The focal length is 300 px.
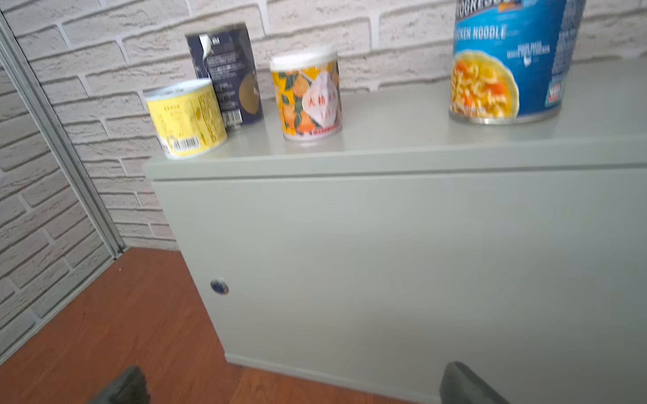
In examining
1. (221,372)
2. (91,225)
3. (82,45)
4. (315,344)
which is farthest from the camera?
(91,225)

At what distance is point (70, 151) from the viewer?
72.8 centimetres

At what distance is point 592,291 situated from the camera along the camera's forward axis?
281 mm

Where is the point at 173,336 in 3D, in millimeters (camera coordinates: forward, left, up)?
(554, 294, -247)

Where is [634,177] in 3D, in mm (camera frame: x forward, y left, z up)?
(232, -213, 15)

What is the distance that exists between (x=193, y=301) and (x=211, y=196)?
0.402 meters

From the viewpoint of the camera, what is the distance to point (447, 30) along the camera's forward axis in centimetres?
45.1

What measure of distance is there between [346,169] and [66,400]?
0.609m

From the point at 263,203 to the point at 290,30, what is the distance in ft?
1.040

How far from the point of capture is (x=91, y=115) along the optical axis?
2.194 feet

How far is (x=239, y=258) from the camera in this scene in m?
0.364

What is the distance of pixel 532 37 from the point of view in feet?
0.753

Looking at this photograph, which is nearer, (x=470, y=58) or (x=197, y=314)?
(x=470, y=58)

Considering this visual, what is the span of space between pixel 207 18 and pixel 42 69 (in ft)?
1.527

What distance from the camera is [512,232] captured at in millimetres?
269

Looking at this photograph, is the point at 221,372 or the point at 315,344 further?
the point at 221,372

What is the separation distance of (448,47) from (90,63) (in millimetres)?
693

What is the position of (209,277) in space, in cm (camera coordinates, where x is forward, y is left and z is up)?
(39.8, 15.9, -9.8)

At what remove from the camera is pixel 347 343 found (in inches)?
15.63

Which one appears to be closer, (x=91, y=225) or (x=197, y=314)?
(x=197, y=314)

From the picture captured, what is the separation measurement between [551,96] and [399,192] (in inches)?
5.06

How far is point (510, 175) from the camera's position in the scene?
0.247m

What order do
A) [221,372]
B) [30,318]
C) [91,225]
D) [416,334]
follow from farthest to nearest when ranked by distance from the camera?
[91,225] → [30,318] → [221,372] → [416,334]
